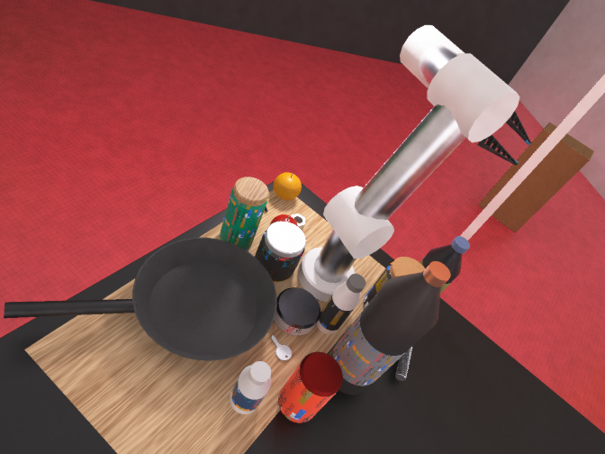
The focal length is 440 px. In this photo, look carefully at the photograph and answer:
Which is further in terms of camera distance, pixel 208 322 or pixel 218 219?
pixel 218 219

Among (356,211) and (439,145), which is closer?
(439,145)

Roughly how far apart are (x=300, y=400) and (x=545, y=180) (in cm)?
227.7

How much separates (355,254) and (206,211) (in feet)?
4.49

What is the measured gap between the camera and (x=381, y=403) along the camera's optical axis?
760 millimetres

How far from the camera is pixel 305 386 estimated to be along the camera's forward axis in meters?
0.61

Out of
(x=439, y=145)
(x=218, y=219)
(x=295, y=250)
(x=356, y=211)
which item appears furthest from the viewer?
(x=218, y=219)

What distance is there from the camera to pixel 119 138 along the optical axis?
2.14m

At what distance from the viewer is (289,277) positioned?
863 millimetres

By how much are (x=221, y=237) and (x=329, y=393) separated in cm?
37.8

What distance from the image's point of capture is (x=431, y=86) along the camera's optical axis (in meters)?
0.64

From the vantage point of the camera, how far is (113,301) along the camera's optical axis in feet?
2.23

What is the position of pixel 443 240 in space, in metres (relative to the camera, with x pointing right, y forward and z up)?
(0.771, 2.400, -0.072)

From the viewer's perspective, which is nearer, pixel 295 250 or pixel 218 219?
pixel 295 250

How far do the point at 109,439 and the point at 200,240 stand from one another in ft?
1.14

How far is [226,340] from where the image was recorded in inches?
29.25

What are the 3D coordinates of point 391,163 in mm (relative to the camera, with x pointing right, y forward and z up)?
(140, 695, 100)

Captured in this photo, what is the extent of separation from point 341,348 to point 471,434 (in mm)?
295

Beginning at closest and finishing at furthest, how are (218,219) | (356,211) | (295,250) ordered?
(356,211) < (295,250) < (218,219)

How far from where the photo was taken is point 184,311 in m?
0.75

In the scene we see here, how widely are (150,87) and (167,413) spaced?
220.5cm

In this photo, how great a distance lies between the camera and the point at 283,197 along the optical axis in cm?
98.8

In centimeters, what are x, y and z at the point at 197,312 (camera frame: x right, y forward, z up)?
(-18.1, 76.0, -14.7)
